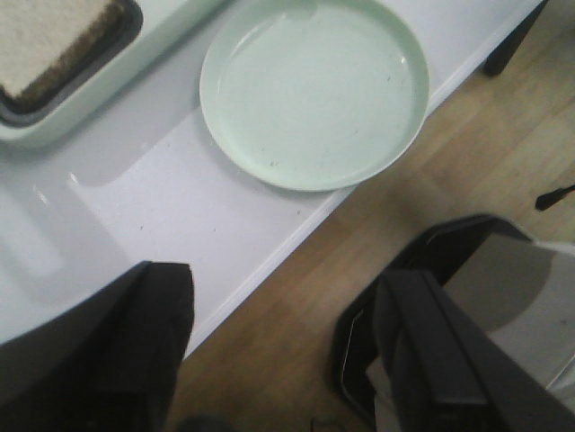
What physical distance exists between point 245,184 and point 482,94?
3.351ft

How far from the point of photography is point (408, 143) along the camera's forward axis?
0.34 metres

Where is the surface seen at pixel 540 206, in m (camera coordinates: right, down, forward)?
(0.218, 0.009, 0.385)

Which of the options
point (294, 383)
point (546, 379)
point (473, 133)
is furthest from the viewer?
point (473, 133)

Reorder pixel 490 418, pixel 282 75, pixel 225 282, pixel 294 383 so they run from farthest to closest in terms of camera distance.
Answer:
pixel 294 383
pixel 282 75
pixel 225 282
pixel 490 418

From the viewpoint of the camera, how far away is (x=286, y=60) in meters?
0.38

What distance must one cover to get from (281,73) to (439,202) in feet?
2.80

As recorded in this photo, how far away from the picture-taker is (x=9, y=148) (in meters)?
0.39

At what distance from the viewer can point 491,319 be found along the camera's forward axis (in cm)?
68.9

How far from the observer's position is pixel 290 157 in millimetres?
358

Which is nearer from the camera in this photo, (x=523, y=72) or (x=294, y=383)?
(x=294, y=383)

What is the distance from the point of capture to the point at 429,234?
106.9 cm

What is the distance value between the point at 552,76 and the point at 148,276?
134.1 cm

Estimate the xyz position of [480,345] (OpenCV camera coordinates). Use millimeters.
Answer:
(36, 28, 83)

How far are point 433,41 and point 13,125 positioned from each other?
33.8cm

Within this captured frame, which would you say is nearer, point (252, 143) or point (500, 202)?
point (252, 143)

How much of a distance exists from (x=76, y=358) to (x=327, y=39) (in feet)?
1.16

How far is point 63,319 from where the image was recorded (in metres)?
0.08

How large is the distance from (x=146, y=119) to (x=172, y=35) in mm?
74

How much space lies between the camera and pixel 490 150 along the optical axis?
1.15m

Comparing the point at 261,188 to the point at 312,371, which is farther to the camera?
the point at 312,371

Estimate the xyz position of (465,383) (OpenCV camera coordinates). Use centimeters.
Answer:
(3.0, 3.2, 7.5)

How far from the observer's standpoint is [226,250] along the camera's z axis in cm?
35.1
